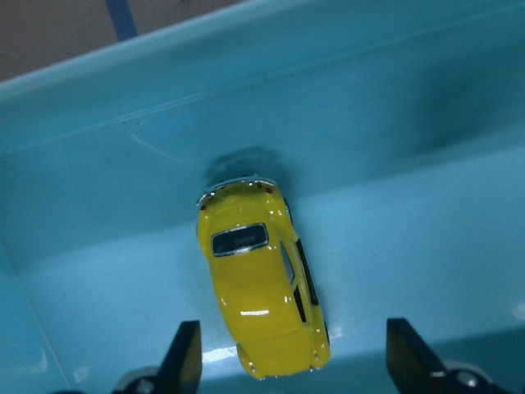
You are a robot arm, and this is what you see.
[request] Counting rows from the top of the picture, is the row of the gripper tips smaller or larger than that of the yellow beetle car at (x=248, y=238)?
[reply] larger
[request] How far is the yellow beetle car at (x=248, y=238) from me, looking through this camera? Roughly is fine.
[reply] 7 inches
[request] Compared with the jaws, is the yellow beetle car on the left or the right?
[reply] left
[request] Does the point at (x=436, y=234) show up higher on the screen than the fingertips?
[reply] yes
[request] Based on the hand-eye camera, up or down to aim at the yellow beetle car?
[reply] up
